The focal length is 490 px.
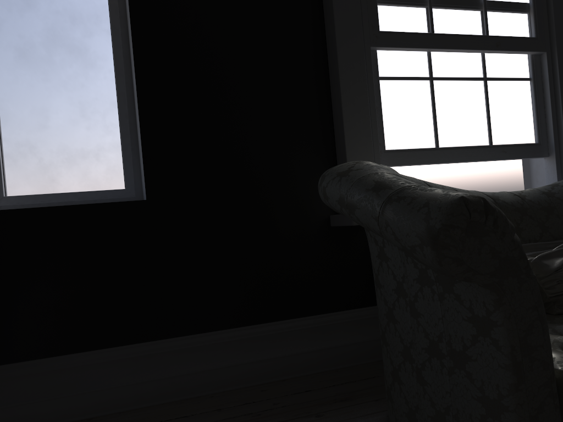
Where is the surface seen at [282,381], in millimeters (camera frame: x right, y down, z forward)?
(8, 908, 2758)

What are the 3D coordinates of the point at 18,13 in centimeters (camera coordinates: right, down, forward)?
(-148, -117, 275)

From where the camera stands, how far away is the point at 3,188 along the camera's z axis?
266 centimetres

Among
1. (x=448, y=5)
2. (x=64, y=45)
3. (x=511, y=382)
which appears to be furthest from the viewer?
(x=448, y=5)

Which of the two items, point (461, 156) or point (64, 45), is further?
point (461, 156)

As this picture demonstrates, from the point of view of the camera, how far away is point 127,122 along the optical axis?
113 inches

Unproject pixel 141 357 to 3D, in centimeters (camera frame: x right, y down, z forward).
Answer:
(-74, 72, 256)

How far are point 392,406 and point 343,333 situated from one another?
932 millimetres

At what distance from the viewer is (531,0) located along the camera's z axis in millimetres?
3345

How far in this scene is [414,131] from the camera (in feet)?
10.2

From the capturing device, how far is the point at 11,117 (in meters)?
2.72

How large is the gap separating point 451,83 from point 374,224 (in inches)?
82.9

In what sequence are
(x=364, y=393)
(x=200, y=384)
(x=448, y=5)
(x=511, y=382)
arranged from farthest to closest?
(x=448, y=5), (x=200, y=384), (x=364, y=393), (x=511, y=382)

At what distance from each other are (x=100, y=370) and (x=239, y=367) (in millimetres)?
725

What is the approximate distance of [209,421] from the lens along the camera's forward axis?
2280mm

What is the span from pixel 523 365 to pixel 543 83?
2.76 meters

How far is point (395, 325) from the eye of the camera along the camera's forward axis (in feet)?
6.16

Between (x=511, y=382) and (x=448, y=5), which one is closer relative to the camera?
(x=511, y=382)

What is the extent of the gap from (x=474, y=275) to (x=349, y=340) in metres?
1.76

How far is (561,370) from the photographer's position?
139 cm

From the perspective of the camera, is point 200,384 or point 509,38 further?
point 509,38

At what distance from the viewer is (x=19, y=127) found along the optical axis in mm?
2732

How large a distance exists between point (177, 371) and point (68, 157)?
4.46 feet
